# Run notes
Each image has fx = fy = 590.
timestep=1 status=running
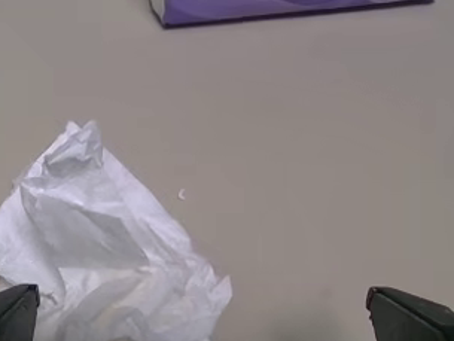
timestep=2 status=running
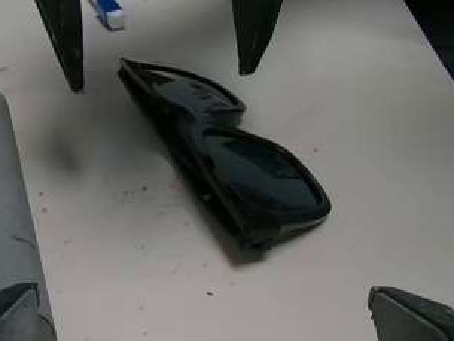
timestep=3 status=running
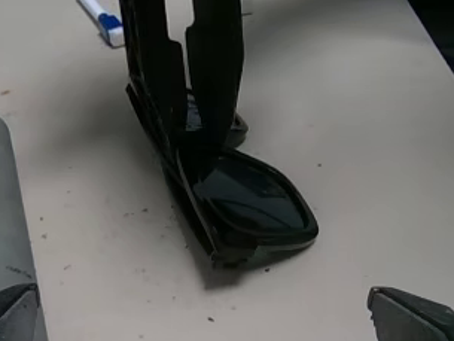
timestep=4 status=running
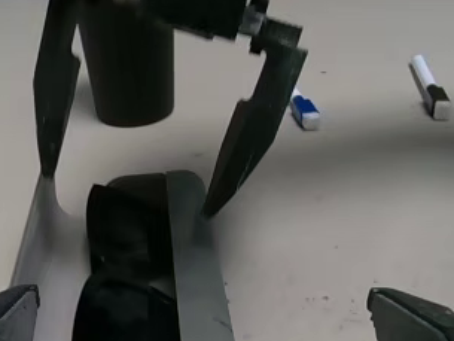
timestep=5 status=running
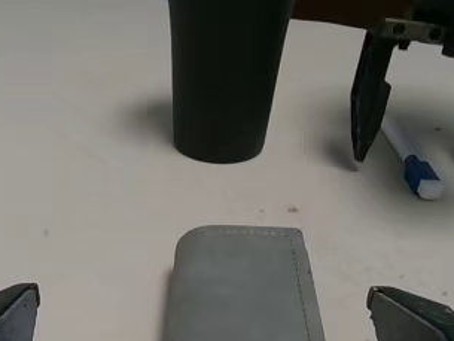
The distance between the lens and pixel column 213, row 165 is 15 inches.
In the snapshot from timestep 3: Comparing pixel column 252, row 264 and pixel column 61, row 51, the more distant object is pixel column 61, row 51.
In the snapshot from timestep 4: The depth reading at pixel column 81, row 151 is 16 inches.
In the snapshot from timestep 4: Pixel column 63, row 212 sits 12 inches from the camera.
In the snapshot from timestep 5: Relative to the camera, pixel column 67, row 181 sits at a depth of 14 inches.
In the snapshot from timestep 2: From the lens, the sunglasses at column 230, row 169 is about 9 inches away.
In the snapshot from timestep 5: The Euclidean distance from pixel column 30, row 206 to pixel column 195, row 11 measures 6 inches.
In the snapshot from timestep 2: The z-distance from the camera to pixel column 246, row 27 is 9 inches.
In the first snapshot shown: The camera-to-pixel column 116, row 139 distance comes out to 8 inches.
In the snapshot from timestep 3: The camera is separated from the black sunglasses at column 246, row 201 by 9 inches.
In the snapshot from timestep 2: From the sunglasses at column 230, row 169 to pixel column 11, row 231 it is 4 inches.
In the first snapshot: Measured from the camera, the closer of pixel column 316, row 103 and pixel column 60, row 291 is pixel column 60, row 291.
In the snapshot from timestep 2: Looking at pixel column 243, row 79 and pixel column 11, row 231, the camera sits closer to pixel column 11, row 231.
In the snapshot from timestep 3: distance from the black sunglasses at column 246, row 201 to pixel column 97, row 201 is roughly 3 inches
